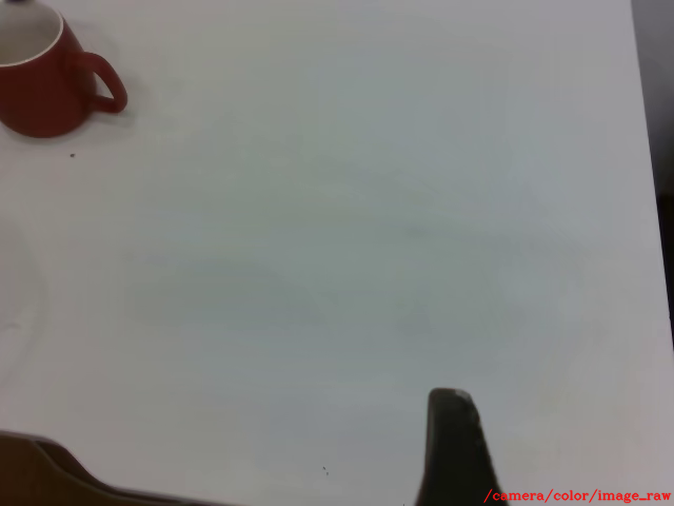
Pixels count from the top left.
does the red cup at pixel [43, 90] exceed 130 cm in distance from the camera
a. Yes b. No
b. No

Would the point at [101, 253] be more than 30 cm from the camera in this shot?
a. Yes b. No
a. Yes

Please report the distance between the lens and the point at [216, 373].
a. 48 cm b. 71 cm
a. 48 cm

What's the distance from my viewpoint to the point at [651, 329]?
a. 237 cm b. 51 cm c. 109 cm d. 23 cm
b. 51 cm

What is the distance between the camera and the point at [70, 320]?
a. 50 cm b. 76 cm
a. 50 cm

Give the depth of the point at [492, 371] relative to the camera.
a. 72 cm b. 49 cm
b. 49 cm

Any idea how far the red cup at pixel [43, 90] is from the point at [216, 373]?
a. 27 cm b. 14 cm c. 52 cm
a. 27 cm

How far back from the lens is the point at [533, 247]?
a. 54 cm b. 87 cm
a. 54 cm

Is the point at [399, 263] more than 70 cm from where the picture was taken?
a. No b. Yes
a. No

